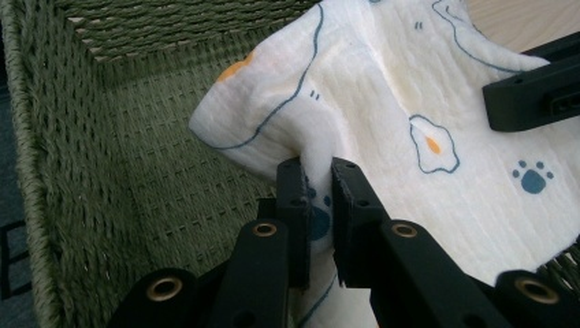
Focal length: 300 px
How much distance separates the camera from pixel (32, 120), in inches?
Maybe 5.5 inches.
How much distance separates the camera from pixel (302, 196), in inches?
Maybe 3.1 inches.
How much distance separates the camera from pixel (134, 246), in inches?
Maybe 8.1 inches.
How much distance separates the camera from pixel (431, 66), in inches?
Maybe 4.8 inches.
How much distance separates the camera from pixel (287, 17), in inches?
Maybe 13.3 inches.
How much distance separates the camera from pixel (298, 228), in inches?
Maybe 3.0 inches.
